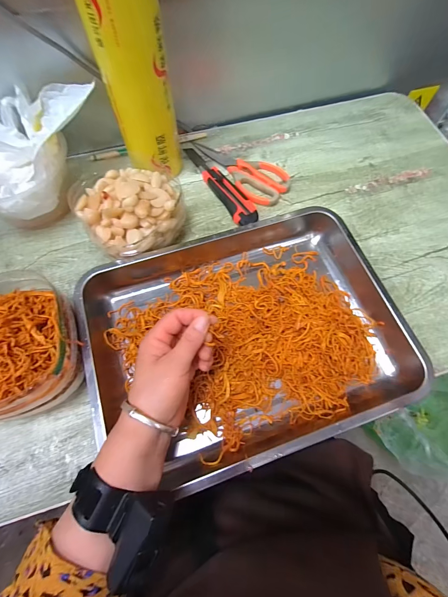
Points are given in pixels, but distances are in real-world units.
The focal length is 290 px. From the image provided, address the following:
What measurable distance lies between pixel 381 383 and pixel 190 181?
44.1cm

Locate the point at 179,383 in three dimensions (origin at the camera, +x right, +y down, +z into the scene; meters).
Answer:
(-0.041, 0.080, 0.269)

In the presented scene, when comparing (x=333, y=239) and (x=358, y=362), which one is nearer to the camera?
(x=358, y=362)

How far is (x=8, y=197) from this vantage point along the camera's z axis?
1.297 feet

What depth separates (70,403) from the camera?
368mm

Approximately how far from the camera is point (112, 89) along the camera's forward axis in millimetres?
376

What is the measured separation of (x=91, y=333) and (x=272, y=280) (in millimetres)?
256

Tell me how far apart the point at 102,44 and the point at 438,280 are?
0.551 m

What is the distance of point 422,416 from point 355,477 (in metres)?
0.632

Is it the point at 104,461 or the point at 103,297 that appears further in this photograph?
the point at 103,297

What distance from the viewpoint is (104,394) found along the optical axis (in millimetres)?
334

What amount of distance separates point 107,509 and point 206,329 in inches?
6.77

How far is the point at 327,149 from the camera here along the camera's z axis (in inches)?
21.65

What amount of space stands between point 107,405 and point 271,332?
8.56 inches

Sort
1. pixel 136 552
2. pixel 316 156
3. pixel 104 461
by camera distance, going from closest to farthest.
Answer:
pixel 136 552 → pixel 104 461 → pixel 316 156

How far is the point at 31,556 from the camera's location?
238 mm

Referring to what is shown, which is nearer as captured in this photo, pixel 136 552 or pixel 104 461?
pixel 136 552

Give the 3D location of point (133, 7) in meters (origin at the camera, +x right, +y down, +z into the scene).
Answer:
(-0.096, -0.308, 0.305)

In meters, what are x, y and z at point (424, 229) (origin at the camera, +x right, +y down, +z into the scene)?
(0.332, -0.114, 0.479)

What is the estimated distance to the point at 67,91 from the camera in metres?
0.407

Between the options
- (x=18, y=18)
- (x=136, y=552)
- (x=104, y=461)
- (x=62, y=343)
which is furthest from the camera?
(x=18, y=18)

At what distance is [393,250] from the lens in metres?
0.465

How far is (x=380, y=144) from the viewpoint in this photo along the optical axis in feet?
1.839
